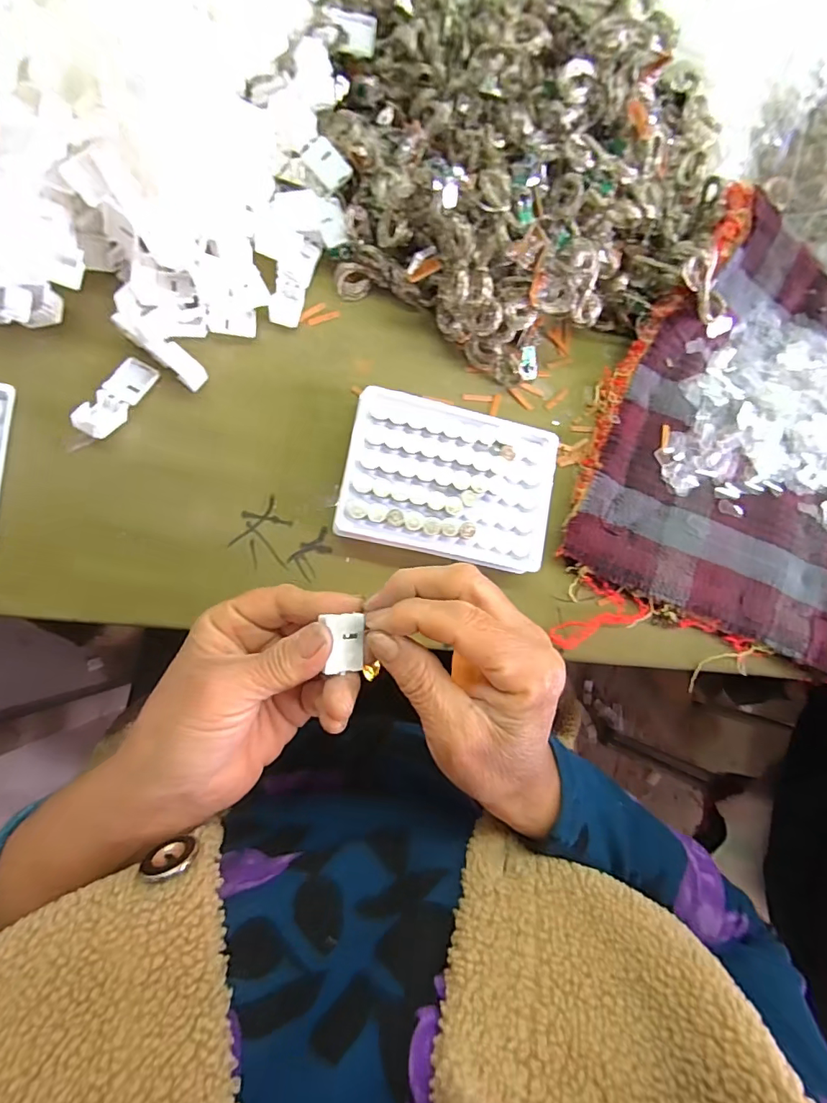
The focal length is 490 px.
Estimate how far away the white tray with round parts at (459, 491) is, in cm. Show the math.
Opposite edges: (345, 459), (550, 502)
Actual size ≈ 13.4 cm
Size in pixels = √((550 − 345)² + (502 − 459)²) = 209 px
Distance from the camera = focal length × actual size ÷ size in pixels = 490 × 13.4 ÷ 209 = 31.4 cm
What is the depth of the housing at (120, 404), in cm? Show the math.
Opposite edges: (81, 434), (151, 366)
Actual size ≈ 5.8 cm
Size in pixels = √((151 − 81)² + (434 − 366)²) = 98 px
Distance from the camera = focal length × actual size ÷ size in pixels = 490 × 5.8 ÷ 98 = 29.0 cm
